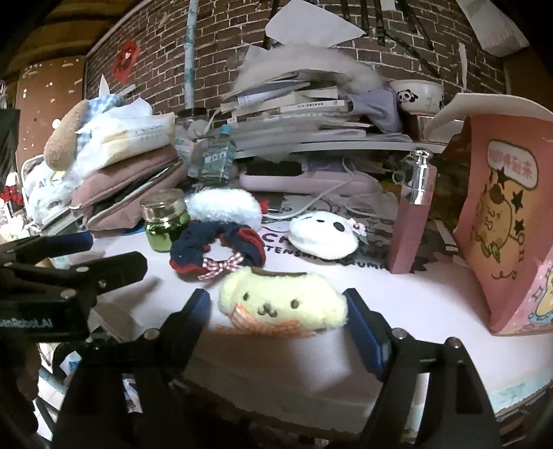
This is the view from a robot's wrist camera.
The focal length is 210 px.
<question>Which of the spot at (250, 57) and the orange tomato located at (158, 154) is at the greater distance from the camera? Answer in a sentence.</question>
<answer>No orange tomato in view, so I can't say.</answer>
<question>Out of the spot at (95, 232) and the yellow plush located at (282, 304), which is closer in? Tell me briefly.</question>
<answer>The yellow plush located at (282, 304).</answer>
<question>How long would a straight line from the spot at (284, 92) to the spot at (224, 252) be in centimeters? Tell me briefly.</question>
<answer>Looks like 34.9cm.</answer>
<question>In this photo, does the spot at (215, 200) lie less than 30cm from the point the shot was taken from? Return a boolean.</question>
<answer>true</answer>
